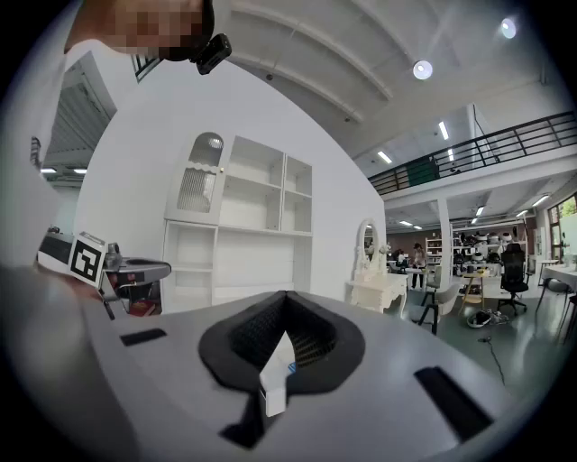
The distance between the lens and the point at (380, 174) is 156.0 in.
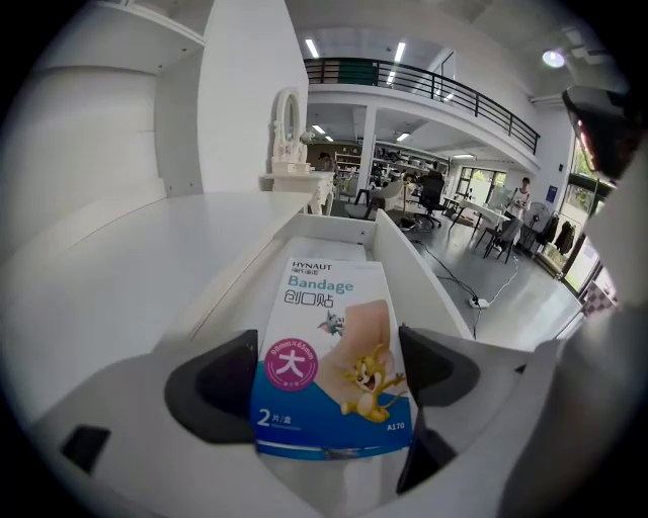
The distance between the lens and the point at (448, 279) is 55.0 in.
